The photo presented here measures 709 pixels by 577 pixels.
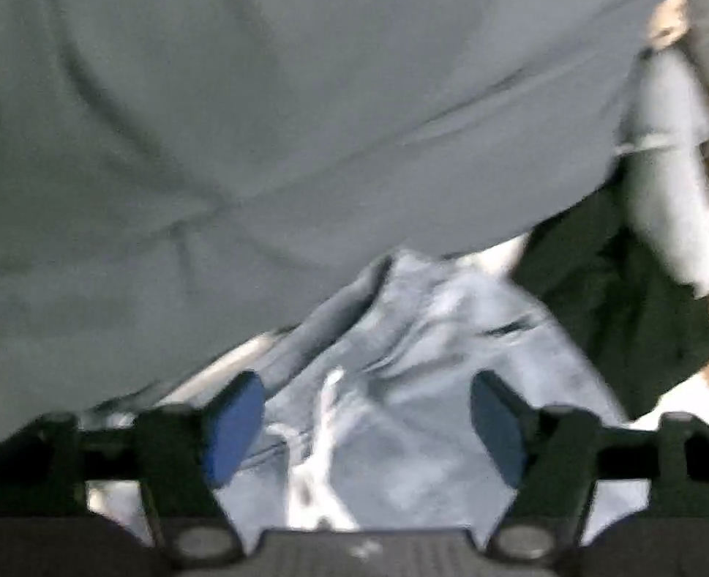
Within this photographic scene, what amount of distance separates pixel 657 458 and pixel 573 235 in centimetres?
48.3

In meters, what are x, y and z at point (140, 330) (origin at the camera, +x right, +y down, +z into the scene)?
(-0.129, 0.027, 0.309)

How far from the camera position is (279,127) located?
26.2cm

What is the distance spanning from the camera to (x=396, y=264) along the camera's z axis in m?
0.42

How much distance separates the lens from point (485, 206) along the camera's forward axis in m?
0.43

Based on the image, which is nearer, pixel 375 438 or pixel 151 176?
pixel 151 176

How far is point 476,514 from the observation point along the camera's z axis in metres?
0.43

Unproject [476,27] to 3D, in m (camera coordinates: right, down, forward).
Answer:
(0.072, -0.154, 0.289)

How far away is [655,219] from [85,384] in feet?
1.72

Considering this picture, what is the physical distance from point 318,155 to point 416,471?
0.27 m

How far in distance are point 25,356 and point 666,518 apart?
0.31 m

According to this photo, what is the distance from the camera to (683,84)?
0.51 metres

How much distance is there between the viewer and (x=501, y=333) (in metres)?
0.49

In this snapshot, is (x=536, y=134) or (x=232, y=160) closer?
(x=232, y=160)

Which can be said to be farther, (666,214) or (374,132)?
(666,214)

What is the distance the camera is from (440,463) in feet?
1.42

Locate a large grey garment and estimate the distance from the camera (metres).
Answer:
[225,69], 0.226 metres

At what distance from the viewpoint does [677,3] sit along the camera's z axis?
0.46 metres
